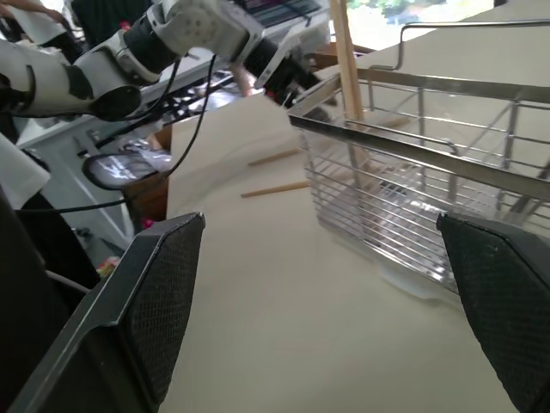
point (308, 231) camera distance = 36.9 cm
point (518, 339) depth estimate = 6.7 cm
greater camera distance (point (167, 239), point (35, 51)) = point (35, 51)
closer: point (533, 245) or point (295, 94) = point (533, 245)
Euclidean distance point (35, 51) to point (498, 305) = 44.9 cm
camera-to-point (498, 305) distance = 7.3 cm
